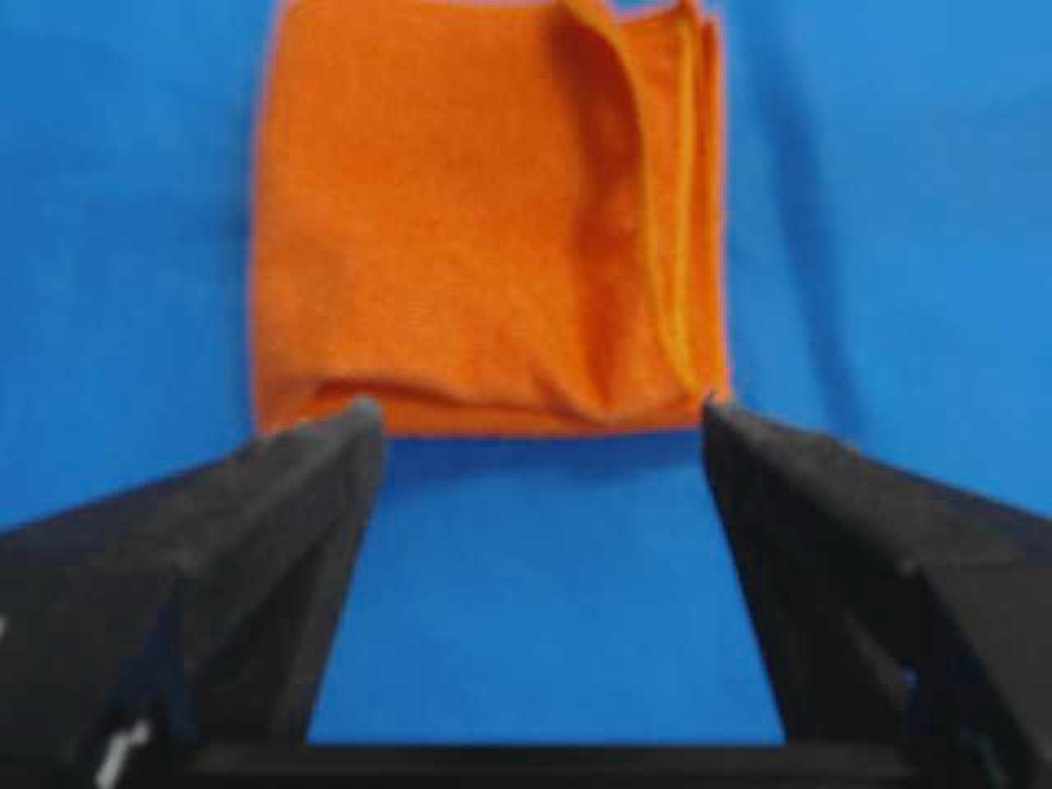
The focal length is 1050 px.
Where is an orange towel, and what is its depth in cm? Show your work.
Pixel: (487, 245)
Edges: (255, 217), (720, 217)
Size in the image = 720 − 255 = 465 px
Physical size ≈ 14.8 cm
Depth = focal length × physical size ÷ size in the image = 1050 × 14.8 ÷ 465 = 33.4 cm
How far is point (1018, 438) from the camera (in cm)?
30.0
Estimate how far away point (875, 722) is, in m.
0.101
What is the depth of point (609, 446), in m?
0.309
